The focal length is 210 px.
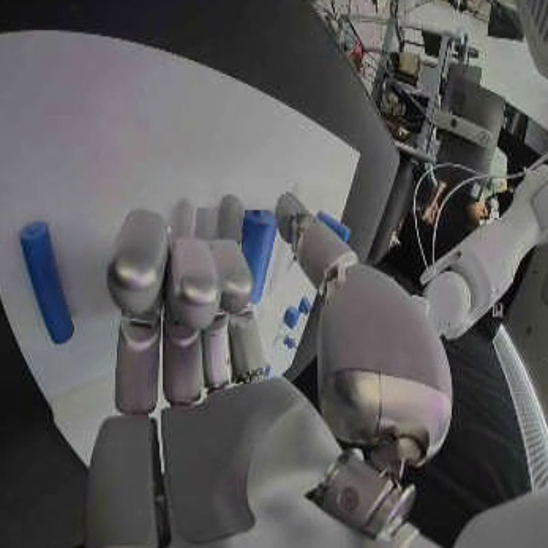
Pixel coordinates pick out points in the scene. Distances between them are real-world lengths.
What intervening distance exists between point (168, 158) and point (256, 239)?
2.87 inches

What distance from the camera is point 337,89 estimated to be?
0.652 ft

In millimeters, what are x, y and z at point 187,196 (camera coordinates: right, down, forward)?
(-55, -39, 124)

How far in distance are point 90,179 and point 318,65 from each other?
20.0 cm

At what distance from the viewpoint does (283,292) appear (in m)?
0.282

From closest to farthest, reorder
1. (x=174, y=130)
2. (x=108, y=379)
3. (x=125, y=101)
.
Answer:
1. (x=125, y=101)
2. (x=174, y=130)
3. (x=108, y=379)

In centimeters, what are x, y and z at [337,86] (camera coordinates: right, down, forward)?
(7.3, -16.8, 19.6)

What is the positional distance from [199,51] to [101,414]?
0.749 ft

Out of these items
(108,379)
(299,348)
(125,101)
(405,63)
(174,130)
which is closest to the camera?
(125,101)

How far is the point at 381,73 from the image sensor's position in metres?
0.980

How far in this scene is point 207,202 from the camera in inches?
5.45

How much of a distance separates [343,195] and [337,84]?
14.5 centimetres

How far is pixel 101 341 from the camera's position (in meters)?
0.114

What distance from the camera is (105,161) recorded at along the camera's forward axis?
0.079 meters

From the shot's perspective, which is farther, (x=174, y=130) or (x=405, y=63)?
(x=405, y=63)

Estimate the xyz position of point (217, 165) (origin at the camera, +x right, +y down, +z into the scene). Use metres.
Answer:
(-0.038, -0.058, 0.132)

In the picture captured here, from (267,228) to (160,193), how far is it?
74mm

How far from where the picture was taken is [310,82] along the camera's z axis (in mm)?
165

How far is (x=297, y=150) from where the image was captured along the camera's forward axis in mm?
187

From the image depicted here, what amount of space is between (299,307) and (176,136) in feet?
0.874

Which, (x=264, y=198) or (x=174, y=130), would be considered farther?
(x=264, y=198)

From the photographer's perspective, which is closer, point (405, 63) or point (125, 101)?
point (125, 101)

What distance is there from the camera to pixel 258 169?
16.1cm
